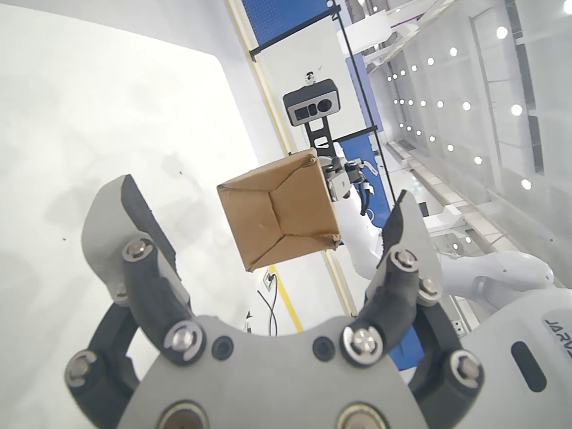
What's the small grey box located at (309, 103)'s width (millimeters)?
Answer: ~42mm
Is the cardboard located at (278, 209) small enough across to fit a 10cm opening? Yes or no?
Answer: Yes
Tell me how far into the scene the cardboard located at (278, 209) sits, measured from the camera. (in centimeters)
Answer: ~19.7cm
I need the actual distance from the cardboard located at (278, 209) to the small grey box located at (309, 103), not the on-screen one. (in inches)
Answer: ~6.1in
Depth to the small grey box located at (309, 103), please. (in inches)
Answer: ~11.4in
